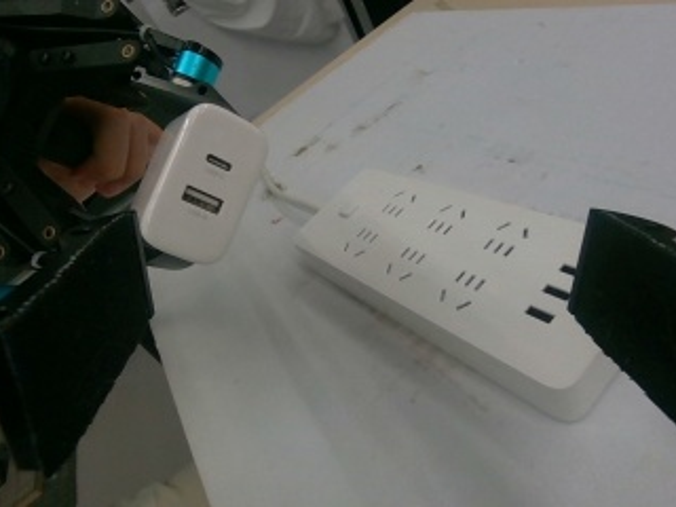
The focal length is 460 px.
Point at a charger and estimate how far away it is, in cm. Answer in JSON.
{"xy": [191, 199], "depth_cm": 14.0}
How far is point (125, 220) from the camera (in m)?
0.09
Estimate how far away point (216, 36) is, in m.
1.74
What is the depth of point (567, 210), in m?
0.28
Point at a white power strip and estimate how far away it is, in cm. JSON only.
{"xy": [455, 258], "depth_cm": 25.5}
